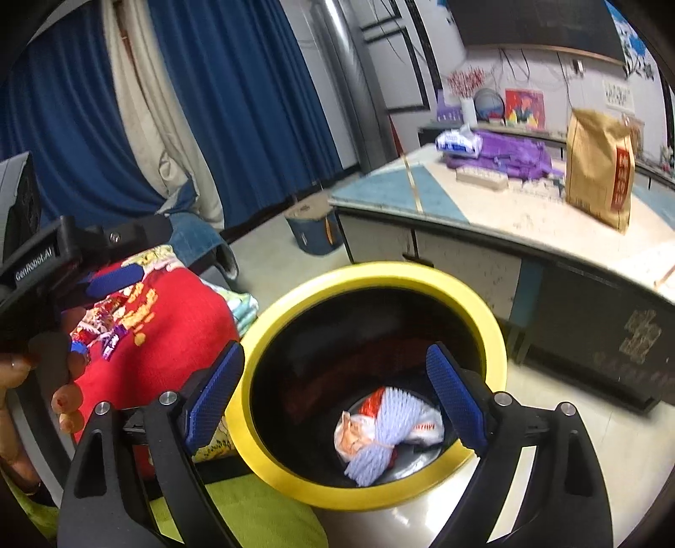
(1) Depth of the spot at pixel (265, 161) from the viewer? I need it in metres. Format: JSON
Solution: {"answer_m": 1.868}
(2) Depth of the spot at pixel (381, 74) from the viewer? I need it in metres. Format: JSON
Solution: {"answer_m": 1.778}
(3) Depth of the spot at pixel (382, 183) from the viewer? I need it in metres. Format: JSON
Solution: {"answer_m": 0.809}
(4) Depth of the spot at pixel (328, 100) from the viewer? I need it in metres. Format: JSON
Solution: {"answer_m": 1.987}
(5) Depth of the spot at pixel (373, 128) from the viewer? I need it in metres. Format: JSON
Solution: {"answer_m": 1.973}
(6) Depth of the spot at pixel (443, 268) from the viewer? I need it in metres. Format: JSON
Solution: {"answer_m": 0.638}
